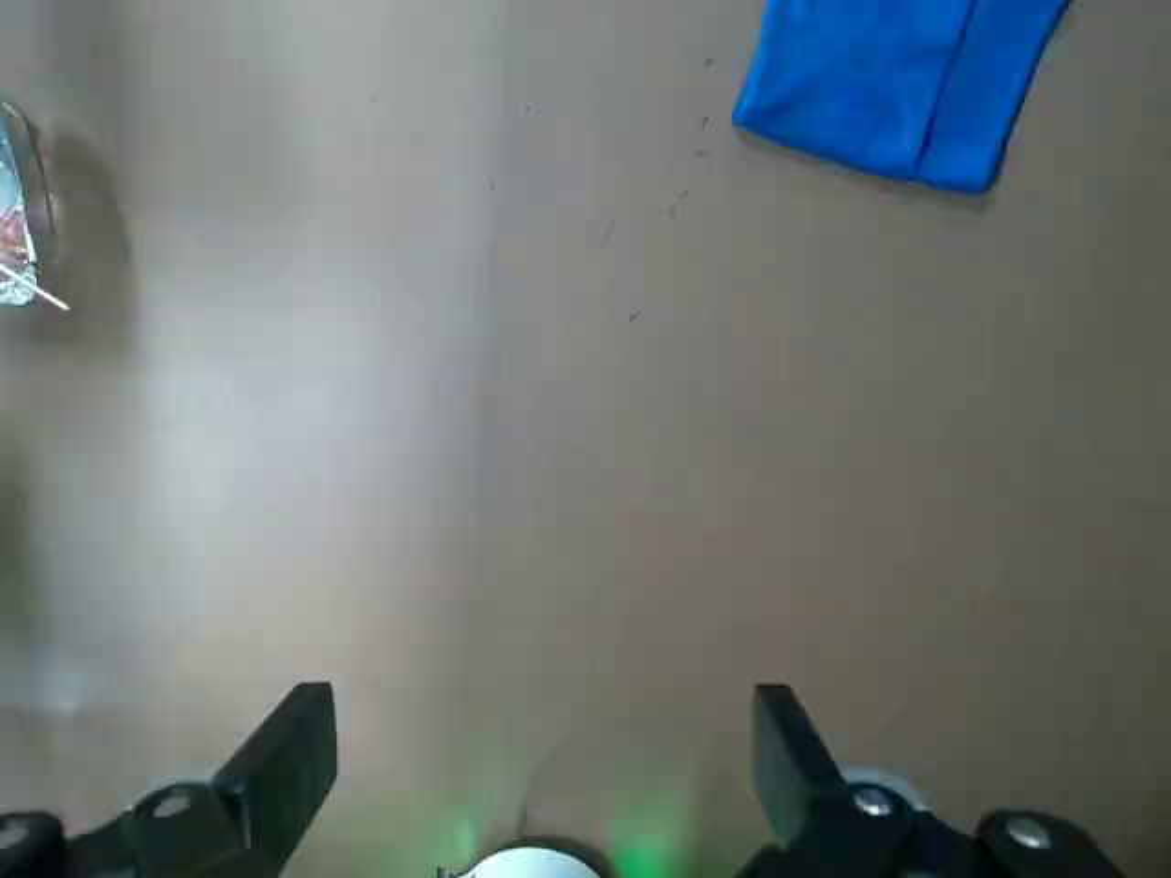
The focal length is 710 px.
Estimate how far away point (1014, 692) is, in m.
0.583
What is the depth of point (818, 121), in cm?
44.8
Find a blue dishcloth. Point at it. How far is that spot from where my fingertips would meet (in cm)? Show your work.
Where the fingertips would meet: pixel (549, 690), depth ≈ 15.6 cm
Blue dishcloth: pixel (904, 90), depth ≈ 44.0 cm
Forward = object depth − fingertip depth = 44.0 − 15.6 = 28.4 cm
Right of the fingertips ≈ 20.7 cm
Down from the fingertips ≈ -27.5 cm
Straight-line distance = √(forward² + right² + down²) = √(28.4² + 20.7² + (-27.5)²) = 44.6 cm
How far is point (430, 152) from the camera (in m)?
0.478
